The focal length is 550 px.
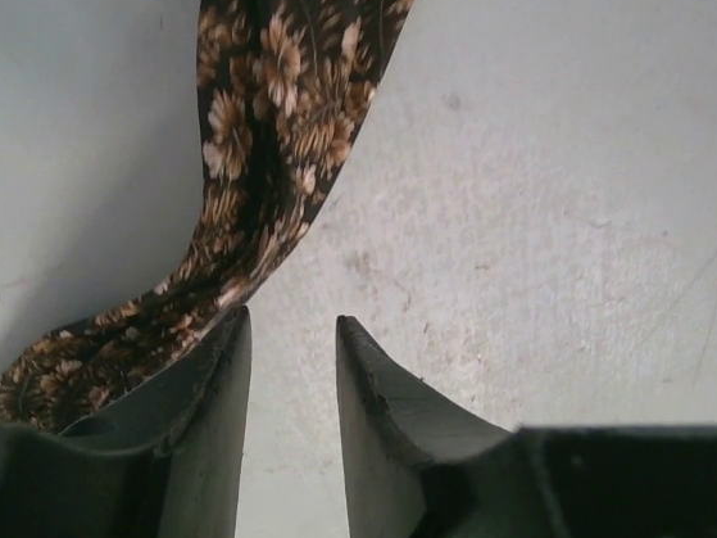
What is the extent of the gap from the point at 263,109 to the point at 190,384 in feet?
0.317

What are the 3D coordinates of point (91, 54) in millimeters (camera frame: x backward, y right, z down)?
(-154, -79, -63)

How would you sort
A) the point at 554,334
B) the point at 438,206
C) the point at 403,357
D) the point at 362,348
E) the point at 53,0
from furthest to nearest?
the point at 554,334 > the point at 403,357 > the point at 438,206 > the point at 53,0 > the point at 362,348

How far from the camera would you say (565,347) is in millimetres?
294

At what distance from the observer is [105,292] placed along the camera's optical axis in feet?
0.653

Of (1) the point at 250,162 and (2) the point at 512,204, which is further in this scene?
(2) the point at 512,204

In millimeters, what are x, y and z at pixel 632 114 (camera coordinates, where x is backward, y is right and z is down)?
(-224, 105, -60)

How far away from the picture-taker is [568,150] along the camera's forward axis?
0.224m

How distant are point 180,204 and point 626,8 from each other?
168mm

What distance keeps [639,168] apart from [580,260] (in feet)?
0.150

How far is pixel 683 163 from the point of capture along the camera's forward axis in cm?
24.5

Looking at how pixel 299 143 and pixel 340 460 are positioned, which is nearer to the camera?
pixel 299 143

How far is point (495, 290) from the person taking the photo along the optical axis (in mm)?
256

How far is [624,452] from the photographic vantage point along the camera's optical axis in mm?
35

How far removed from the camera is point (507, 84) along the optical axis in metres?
0.200

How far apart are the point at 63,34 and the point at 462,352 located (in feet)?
0.700

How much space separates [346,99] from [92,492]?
0.511ft

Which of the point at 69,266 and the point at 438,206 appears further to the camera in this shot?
the point at 438,206

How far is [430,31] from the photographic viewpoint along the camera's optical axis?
0.594 ft

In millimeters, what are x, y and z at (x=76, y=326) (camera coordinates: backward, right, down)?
(-188, -101, 21)

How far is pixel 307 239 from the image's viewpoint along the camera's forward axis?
0.695 feet

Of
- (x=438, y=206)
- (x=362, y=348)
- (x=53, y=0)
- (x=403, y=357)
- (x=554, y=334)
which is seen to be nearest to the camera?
(x=362, y=348)

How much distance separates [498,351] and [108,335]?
182mm
